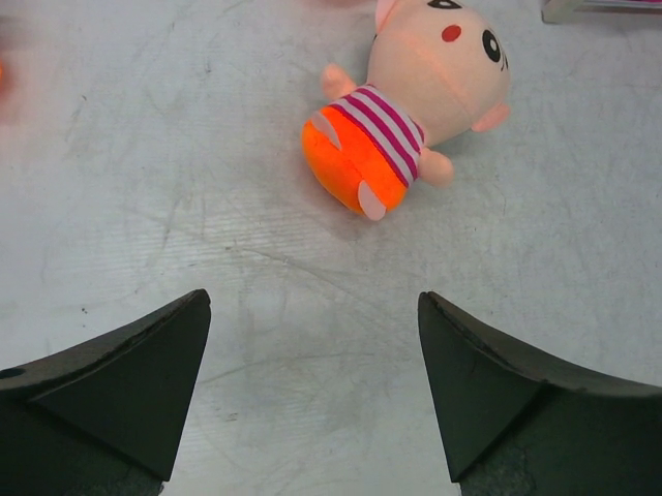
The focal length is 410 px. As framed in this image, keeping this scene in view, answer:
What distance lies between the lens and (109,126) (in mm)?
310

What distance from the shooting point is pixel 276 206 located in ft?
1.078

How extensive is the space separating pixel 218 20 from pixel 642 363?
0.489 m

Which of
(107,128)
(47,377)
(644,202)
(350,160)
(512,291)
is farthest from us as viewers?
(644,202)

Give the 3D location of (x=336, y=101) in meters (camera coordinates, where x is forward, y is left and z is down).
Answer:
(0.285, -0.006, -0.106)

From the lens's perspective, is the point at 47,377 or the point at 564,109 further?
the point at 564,109

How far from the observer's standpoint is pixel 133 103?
0.314 m

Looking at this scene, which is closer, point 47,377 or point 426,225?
point 47,377

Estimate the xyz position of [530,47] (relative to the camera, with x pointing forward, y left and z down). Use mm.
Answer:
(382, -191, -196)

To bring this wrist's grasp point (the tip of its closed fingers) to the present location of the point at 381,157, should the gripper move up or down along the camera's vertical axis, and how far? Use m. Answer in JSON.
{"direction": "up", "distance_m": 0.081}

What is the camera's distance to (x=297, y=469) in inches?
12.49

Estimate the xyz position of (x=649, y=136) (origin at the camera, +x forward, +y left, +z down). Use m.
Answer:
(0.399, -0.318, -0.115)

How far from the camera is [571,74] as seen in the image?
1.274 feet

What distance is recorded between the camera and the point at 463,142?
36.3cm

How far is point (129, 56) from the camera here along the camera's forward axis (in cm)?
31.6

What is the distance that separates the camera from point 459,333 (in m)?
0.101

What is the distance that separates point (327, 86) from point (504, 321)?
0.248m

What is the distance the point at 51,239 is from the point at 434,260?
0.988ft

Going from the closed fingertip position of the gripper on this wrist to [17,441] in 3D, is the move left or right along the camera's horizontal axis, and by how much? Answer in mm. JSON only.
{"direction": "left", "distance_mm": 40}

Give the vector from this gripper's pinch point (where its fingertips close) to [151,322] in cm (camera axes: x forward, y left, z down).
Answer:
(-4.2, 4.2, 0.2)

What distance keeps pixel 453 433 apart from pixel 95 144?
0.318m

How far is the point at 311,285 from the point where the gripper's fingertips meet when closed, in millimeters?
180

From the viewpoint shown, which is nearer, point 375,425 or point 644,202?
point 375,425

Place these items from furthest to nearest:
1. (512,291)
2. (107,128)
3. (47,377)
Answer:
(512,291)
(107,128)
(47,377)

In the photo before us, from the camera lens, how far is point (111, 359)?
0.275 feet

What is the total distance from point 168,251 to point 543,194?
1.089ft

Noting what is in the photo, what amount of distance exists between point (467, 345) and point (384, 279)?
0.245m
